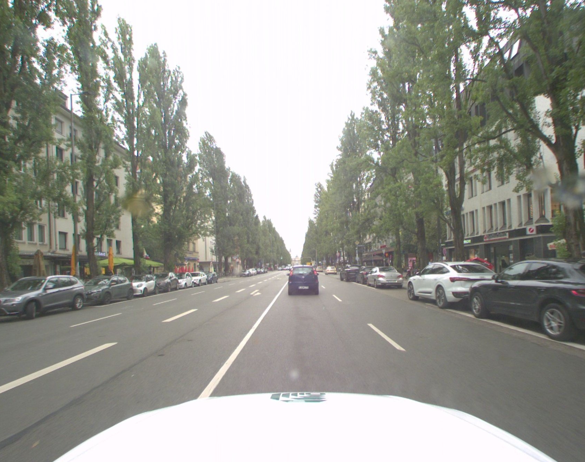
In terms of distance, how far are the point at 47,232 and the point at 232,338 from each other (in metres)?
32.8

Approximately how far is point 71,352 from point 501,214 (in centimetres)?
3242

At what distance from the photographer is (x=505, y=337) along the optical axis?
651 cm

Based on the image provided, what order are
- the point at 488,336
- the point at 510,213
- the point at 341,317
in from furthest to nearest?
1. the point at 510,213
2. the point at 341,317
3. the point at 488,336

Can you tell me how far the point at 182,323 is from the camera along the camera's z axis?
9.36m

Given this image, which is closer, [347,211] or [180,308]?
[180,308]

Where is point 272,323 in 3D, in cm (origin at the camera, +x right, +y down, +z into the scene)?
(-54, 247, 884)

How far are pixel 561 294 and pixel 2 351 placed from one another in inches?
443

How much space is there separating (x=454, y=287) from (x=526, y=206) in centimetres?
2047

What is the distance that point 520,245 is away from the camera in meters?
26.6

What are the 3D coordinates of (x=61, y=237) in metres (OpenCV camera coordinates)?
(-23.09, 0.75, 33.86)

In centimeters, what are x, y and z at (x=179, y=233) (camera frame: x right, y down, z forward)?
(-1472, 44, 4434)

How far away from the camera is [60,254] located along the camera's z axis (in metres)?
33.0

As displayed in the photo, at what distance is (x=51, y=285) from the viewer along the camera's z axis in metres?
13.9

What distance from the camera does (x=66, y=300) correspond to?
14.9 metres

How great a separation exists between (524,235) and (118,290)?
29.1 metres

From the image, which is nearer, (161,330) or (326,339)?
(326,339)

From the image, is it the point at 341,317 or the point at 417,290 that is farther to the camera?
the point at 417,290

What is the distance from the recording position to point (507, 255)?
105 feet

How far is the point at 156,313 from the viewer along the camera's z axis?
1231 centimetres

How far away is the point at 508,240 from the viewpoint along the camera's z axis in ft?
92.6

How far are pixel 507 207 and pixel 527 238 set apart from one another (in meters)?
3.32

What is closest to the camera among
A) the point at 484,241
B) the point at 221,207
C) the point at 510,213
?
the point at 510,213
